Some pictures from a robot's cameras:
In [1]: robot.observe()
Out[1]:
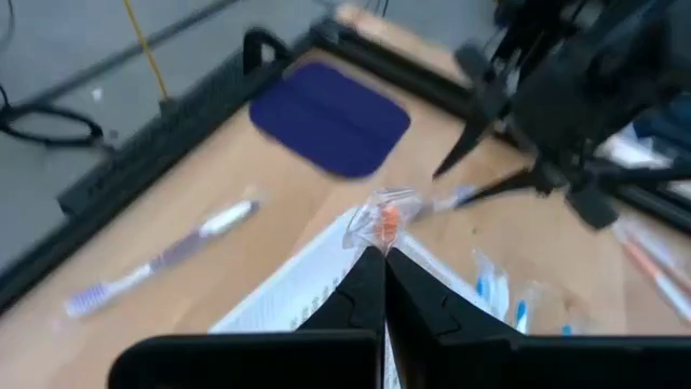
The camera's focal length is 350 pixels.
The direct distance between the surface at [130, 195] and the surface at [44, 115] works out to 135.5 cm.
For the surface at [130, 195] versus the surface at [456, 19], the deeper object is the surface at [456, 19].
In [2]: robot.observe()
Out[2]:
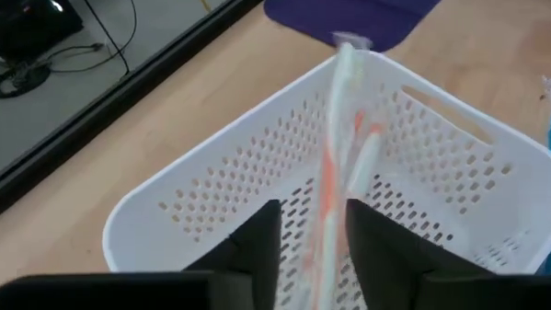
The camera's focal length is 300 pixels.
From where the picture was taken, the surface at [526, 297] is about 3.5 cm away.
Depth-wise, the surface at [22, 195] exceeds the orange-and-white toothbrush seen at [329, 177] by 7.9 cm.
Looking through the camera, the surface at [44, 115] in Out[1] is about 128.7 cm away.
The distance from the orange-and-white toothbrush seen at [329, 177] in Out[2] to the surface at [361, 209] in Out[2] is 9.1 cm.
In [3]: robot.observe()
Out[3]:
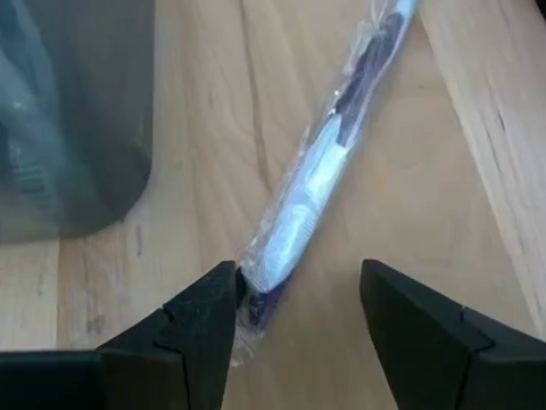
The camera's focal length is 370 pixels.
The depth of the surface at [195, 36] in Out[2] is 34.7 cm.
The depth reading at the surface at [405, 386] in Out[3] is 8.0 cm.
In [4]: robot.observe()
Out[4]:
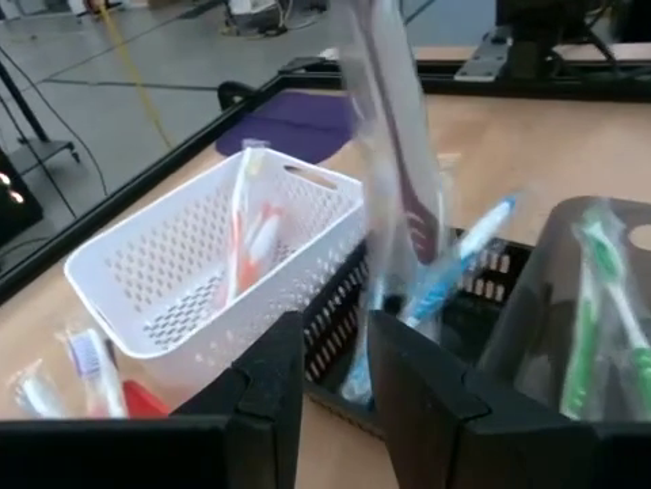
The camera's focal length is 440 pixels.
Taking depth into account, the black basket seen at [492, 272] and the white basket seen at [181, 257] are 25.2 cm apart.
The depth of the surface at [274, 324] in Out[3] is 10.9 cm.
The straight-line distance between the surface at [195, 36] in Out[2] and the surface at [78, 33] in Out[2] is 216.4 cm.
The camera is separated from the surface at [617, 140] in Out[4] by 46.3 cm.
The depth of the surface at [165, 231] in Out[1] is 33.5 cm.
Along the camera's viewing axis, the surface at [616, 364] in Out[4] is 22.7 cm out.
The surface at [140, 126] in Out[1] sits 142.9 cm from the camera.
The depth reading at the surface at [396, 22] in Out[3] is 13.9 cm.
